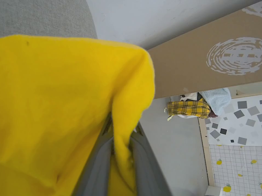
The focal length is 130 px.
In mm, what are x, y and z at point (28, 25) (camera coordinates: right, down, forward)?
(-120, -85, 146)

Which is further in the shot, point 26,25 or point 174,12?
point 174,12

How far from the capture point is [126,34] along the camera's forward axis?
52.4 cm

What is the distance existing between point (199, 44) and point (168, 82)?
0.562 feet

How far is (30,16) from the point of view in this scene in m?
0.149

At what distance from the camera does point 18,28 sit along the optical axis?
136 millimetres

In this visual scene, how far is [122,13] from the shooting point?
41.8 cm

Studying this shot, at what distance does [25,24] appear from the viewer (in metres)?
0.143

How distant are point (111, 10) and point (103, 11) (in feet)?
0.087

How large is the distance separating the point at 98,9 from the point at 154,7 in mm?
171

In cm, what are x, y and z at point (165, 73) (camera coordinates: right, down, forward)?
(13.9, -9.9, 55.4)

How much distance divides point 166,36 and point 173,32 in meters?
0.033

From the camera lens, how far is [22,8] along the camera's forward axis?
143 mm

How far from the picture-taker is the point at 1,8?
12.6cm

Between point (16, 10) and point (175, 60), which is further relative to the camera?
point (175, 60)

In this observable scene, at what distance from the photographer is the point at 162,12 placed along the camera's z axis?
0.439m

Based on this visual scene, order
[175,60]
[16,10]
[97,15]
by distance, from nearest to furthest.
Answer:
[16,10] < [97,15] < [175,60]

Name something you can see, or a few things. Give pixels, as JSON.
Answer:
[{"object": "garment", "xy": [30, 103]}]
